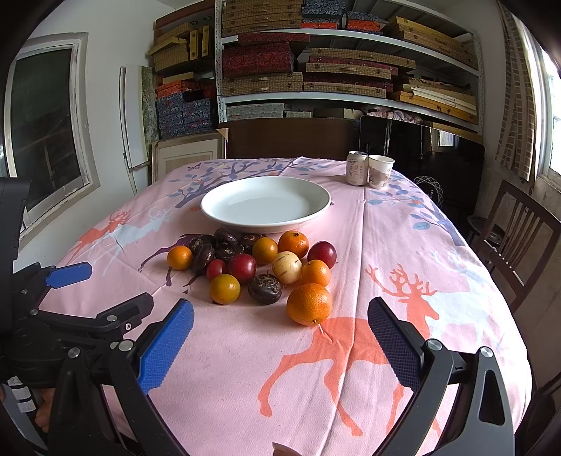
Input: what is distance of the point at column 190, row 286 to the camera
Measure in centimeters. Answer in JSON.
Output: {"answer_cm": 27.0}
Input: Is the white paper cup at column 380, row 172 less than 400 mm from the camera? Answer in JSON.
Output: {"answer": false}
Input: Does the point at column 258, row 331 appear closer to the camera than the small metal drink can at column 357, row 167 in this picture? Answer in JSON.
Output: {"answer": true}
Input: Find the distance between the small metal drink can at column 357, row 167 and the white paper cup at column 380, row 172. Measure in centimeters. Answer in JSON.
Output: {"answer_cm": 6.6}
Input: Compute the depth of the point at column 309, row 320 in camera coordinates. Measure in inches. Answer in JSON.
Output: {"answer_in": 7.8}
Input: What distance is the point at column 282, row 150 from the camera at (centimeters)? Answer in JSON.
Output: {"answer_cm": 130.6}
